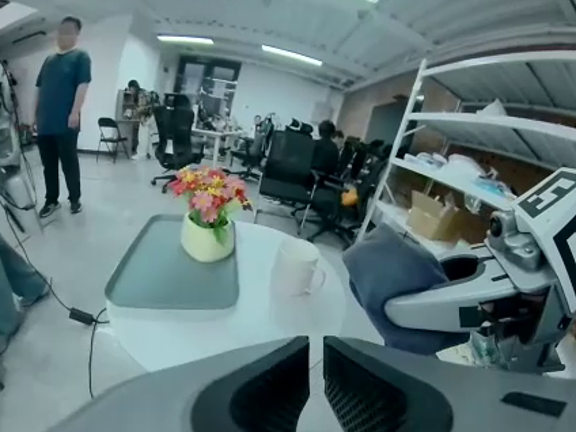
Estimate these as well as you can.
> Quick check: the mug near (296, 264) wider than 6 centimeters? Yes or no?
Yes
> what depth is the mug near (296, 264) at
36.3 centimeters
